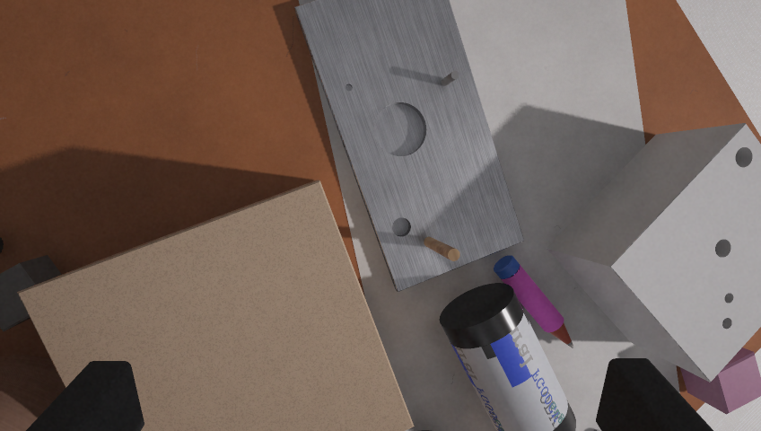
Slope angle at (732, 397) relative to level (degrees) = 0
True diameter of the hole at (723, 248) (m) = 0.01
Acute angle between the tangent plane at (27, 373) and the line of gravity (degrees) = 9
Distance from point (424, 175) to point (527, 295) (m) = 0.11
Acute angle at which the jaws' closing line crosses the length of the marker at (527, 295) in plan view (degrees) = 49
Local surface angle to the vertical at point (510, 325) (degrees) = 72
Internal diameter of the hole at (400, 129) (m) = 0.04
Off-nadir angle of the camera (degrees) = 11
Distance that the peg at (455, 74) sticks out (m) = 0.02
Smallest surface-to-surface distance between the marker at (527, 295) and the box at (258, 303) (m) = 0.10
